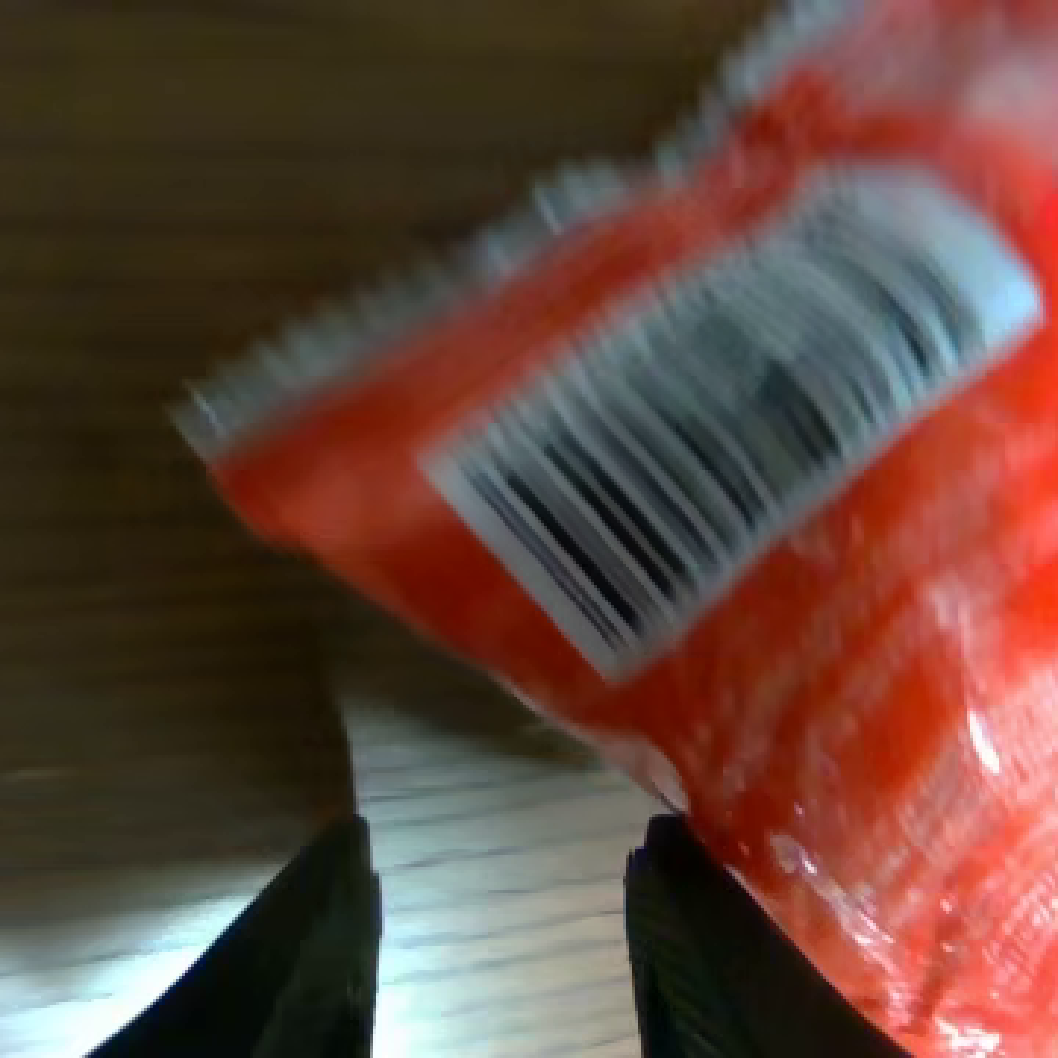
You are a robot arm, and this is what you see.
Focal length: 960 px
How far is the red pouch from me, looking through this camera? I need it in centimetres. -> ~7 cm
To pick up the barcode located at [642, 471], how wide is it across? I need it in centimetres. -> ~2 cm
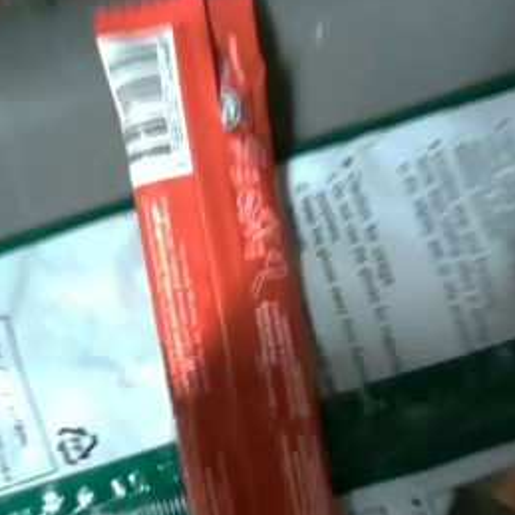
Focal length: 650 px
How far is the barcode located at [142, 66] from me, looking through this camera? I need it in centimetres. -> ~13 cm
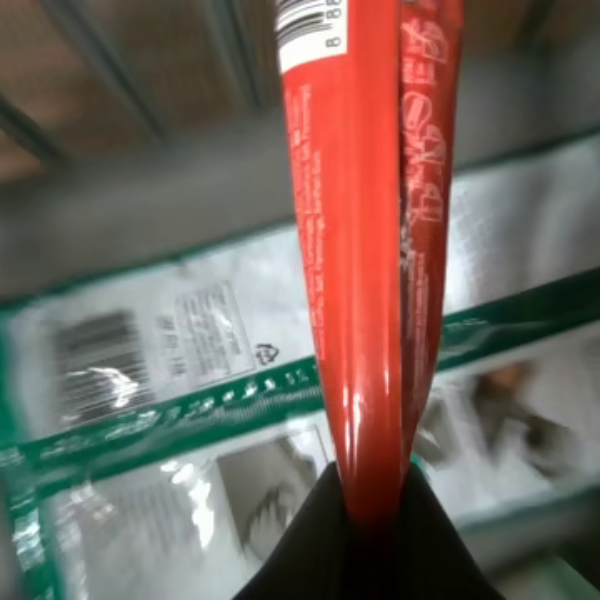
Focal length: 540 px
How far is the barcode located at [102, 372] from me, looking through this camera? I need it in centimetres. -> ~19 cm
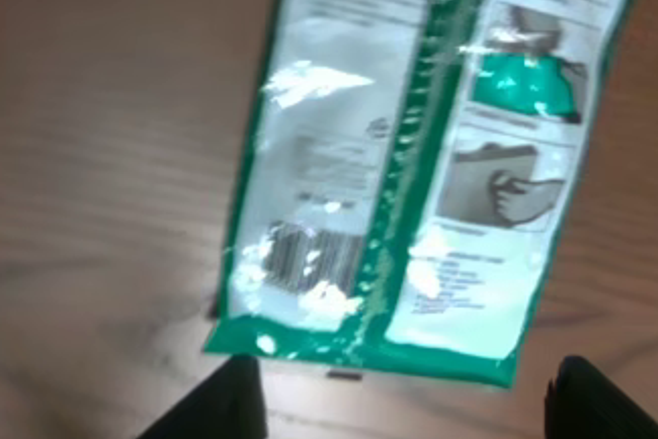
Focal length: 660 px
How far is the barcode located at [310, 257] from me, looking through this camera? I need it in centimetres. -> ~26 cm
